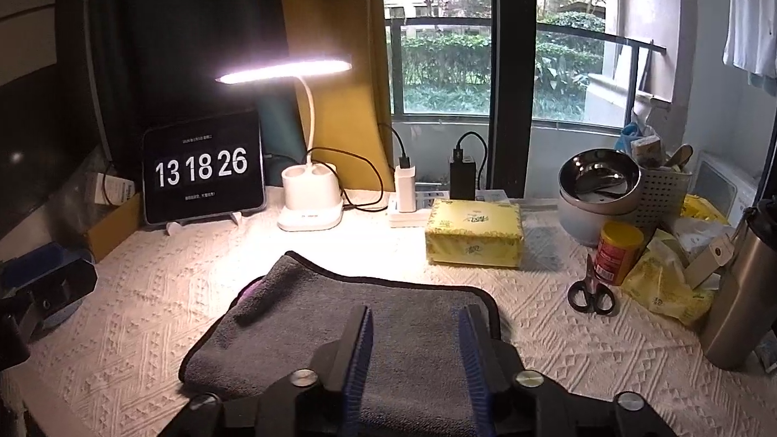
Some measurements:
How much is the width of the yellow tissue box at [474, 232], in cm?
~12 cm.
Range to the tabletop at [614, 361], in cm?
~28 cm.
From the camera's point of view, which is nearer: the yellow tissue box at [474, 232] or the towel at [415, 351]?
The towel.
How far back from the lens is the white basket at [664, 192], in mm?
~405 mm.
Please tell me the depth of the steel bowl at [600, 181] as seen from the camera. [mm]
~434 mm.
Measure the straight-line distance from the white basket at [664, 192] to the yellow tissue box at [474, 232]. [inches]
~12 in.
